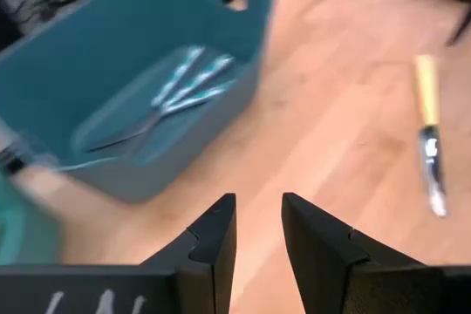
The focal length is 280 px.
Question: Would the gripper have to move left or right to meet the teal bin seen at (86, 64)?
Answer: Left.

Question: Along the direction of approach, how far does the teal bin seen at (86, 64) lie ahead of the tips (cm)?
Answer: 25.6 cm.

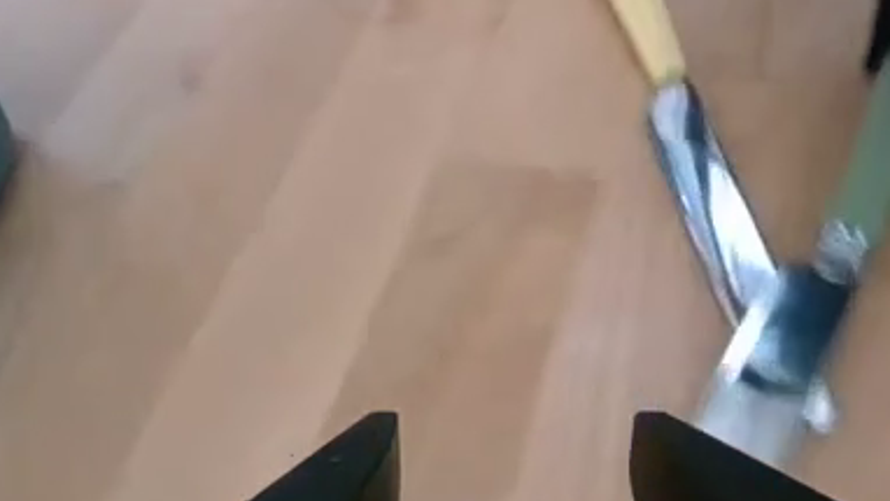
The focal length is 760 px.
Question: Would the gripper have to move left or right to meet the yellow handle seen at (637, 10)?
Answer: Right.

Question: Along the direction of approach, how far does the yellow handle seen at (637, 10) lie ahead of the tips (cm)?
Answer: 16.0 cm.

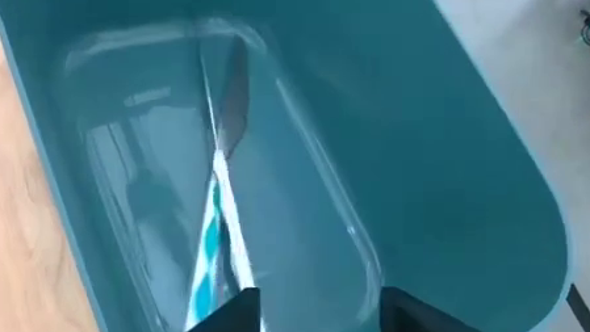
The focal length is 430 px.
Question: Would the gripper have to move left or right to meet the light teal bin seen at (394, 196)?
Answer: Right.

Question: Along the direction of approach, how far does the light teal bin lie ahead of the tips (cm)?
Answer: 14.5 cm.

